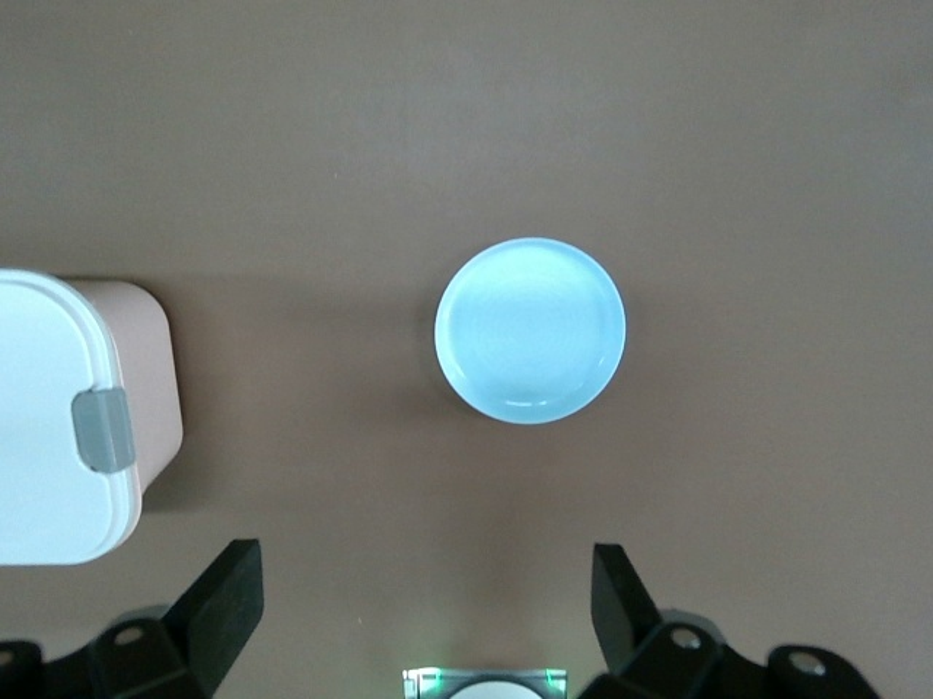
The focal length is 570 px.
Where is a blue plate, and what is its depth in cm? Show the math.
Position in the image: (529, 329)
Edge pixels: (433, 331), (626, 331)
Span in pixels = 626 - 433 = 193 px
Real span: about 18.7 cm
Depth = focal length * real span / span in pixels = 570 * 18.7 / 193 = 55.2 cm
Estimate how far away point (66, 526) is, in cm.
44.1
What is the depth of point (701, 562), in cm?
63.8
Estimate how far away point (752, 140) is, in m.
0.52
